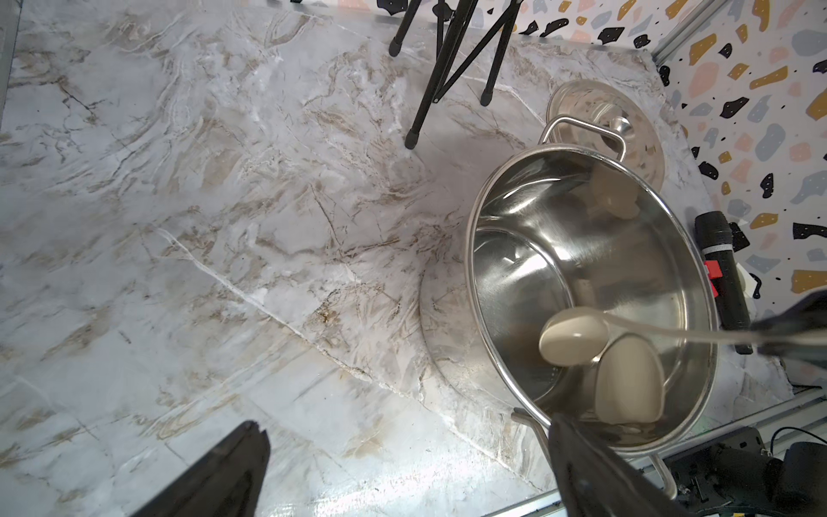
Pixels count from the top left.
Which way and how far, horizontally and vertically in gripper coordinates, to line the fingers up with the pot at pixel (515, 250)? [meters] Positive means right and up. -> 0.164, -0.088
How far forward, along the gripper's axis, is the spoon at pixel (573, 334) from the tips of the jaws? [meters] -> 0.169
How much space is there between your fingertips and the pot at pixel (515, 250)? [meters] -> 0.391
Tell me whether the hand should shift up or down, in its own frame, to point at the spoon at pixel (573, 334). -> down
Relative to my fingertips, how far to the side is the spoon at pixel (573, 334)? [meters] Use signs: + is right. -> 0.166
